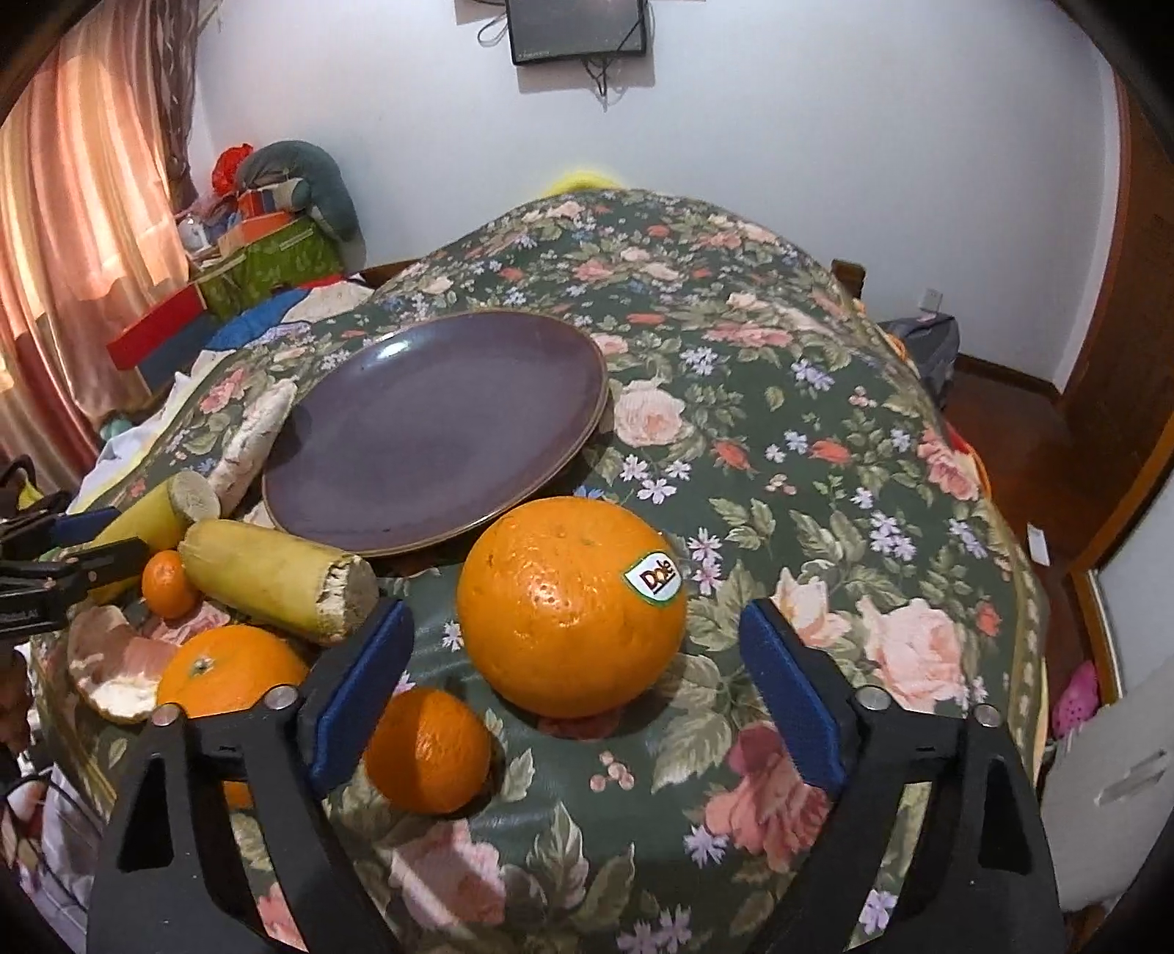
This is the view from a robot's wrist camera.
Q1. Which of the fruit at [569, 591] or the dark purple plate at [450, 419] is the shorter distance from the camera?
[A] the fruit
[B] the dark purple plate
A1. A

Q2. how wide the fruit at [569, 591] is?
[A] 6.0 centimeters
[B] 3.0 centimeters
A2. A

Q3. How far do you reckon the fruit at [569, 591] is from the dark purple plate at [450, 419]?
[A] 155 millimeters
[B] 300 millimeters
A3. A

